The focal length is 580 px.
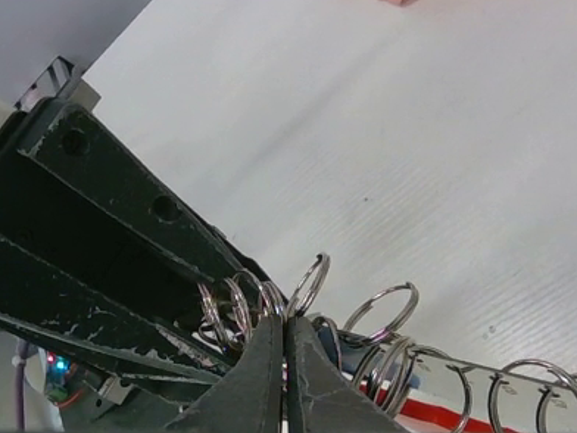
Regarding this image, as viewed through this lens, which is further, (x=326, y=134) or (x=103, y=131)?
(x=326, y=134)

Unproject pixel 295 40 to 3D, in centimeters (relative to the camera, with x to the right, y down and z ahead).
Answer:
(0.5, -13.7, 46.2)

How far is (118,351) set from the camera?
167 mm

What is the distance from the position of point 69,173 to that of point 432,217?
235mm

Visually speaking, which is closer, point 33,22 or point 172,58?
point 172,58

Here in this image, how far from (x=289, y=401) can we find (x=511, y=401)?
0.11m

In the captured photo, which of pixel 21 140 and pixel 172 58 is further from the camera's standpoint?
pixel 172 58

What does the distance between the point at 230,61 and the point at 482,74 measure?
0.721 ft

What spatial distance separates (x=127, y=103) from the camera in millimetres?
558

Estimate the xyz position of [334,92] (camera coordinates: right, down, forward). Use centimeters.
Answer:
(3.3, -8.9, 42.2)

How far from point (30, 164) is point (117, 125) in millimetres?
403

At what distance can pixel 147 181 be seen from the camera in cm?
17.4

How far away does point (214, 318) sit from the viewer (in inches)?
6.86

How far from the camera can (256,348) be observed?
11.5 cm

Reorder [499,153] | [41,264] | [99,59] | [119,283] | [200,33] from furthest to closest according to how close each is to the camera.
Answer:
1. [99,59]
2. [200,33]
3. [499,153]
4. [119,283]
5. [41,264]

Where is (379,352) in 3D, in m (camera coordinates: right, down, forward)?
(0.027, 0.040, 0.168)

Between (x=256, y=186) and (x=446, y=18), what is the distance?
0.17 metres

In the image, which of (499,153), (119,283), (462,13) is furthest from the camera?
(462,13)

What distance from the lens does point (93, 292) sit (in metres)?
0.17

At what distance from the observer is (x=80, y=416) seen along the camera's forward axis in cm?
44.0

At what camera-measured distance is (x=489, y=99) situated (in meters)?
0.35

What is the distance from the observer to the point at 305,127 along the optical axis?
0.42 metres

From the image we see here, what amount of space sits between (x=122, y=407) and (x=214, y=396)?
371mm
